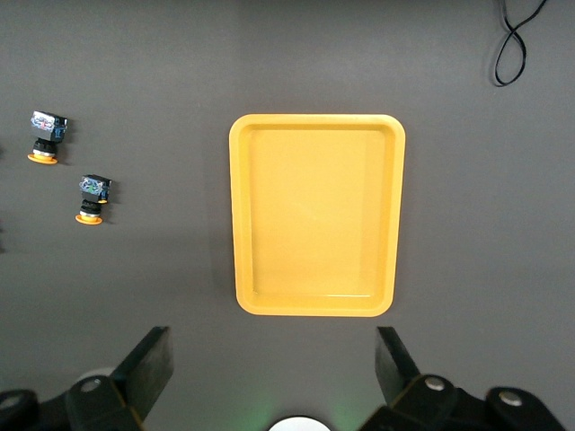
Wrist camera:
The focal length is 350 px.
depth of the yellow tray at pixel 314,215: 58.0 centimetres.
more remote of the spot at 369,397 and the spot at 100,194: The spot at 369,397.
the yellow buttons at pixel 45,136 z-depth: 54.4 centimetres.
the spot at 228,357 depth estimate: 65.8 centimetres.
